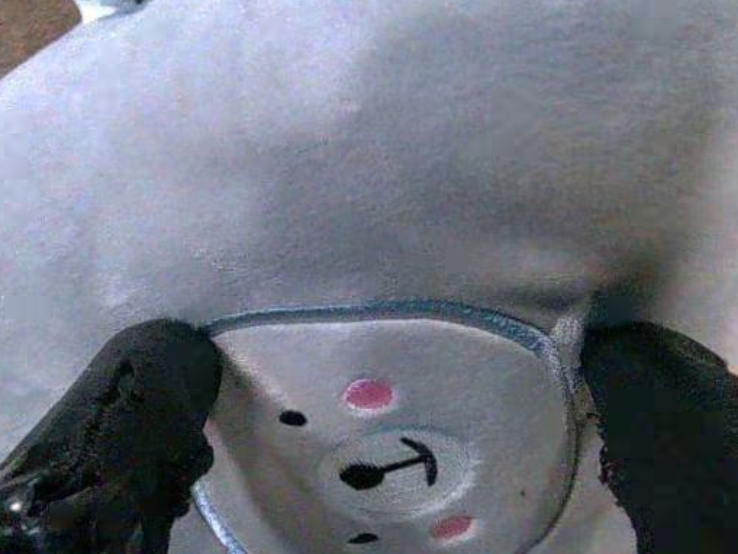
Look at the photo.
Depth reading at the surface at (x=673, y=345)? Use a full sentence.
The depth of the surface at (x=673, y=345) is 0.084 metres.

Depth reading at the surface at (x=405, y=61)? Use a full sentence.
The depth of the surface at (x=405, y=61) is 0.072 metres.

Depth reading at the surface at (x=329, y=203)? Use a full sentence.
The depth of the surface at (x=329, y=203) is 0.082 metres.

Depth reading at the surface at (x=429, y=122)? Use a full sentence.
The depth of the surface at (x=429, y=122) is 0.075 metres.

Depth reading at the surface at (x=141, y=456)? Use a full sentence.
The depth of the surface at (x=141, y=456) is 0.070 metres.

